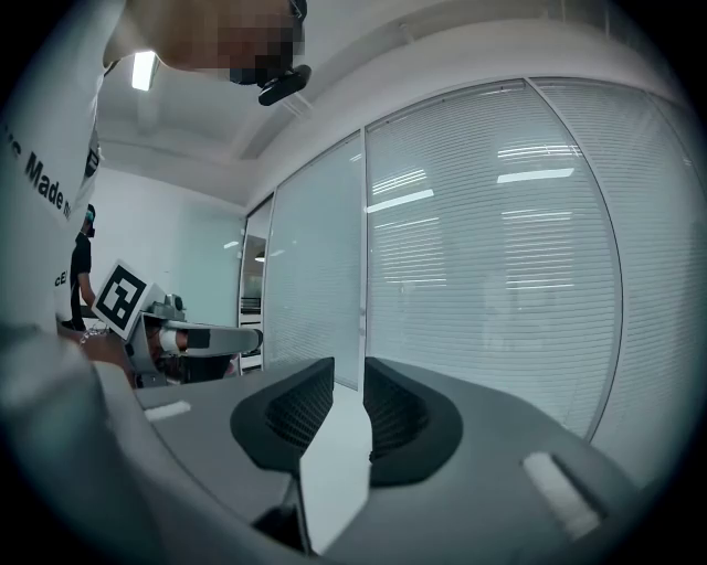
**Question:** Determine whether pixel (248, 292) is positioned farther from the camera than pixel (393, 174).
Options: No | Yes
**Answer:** Yes

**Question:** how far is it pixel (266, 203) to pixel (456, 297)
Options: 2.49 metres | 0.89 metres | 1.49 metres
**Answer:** 2.49 metres

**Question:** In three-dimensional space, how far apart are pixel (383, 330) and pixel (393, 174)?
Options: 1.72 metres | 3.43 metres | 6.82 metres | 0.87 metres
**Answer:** 0.87 metres

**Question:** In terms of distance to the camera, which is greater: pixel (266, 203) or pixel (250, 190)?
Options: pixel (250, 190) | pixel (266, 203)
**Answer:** pixel (250, 190)

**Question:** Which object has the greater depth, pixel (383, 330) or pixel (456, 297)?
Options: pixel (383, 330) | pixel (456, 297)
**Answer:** pixel (383, 330)

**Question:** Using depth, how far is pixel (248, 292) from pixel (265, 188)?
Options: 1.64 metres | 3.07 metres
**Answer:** 1.64 metres

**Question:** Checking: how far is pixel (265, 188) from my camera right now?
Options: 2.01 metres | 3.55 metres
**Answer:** 2.01 metres

